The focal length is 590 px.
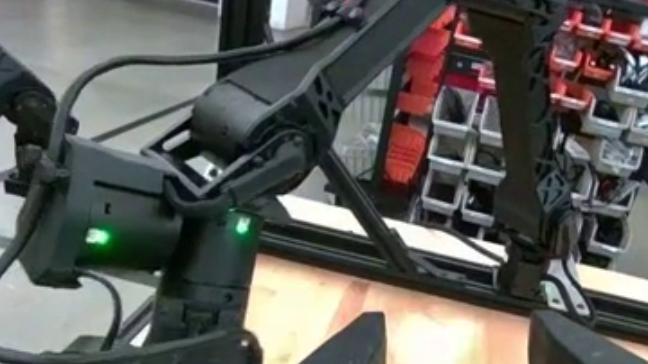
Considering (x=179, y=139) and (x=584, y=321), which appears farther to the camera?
(x=584, y=321)

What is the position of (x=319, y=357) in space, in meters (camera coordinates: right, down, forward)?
(-0.001, 0.025, 0.082)

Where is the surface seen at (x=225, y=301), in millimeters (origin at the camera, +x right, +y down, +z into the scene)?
(-56, 70, 342)

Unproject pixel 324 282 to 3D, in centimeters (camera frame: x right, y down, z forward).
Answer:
(0.2, 11.5, 67.0)

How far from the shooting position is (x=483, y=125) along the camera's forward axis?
224.4 centimetres

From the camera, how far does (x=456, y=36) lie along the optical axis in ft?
7.673

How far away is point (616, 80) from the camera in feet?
6.439

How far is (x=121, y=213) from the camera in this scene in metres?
0.313

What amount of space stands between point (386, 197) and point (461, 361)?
2.117 m

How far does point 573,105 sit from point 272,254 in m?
1.700

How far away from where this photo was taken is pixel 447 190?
243.8cm

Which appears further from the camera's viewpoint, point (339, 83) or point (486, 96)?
point (486, 96)

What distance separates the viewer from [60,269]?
30.2 centimetres

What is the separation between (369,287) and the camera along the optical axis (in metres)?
0.670

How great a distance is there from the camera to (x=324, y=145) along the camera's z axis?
363 millimetres

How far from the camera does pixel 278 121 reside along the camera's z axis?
34.2cm

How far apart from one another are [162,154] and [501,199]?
392mm

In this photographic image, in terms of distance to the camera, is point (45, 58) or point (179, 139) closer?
point (179, 139)

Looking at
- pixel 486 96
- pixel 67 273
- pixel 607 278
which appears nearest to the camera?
pixel 67 273

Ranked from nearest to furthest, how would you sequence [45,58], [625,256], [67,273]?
1. [67,273]
2. [625,256]
3. [45,58]

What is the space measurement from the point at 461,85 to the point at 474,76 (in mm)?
62

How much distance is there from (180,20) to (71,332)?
4.454m

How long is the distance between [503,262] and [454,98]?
1.781m
